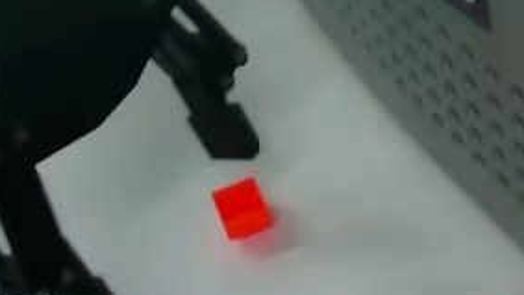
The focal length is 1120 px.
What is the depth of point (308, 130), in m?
0.40
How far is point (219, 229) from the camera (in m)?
0.39
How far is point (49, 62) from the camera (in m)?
0.26
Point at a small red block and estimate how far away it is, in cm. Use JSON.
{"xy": [243, 212], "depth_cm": 36.9}
